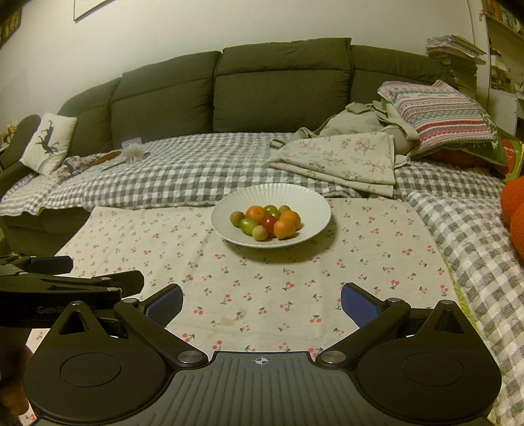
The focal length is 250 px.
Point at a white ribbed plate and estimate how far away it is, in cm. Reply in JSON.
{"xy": [314, 210], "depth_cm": 44.2}
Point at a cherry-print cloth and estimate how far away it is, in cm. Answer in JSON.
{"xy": [295, 279], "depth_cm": 34.3}
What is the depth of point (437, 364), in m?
0.044
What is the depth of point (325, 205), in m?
0.433
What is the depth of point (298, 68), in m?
0.834
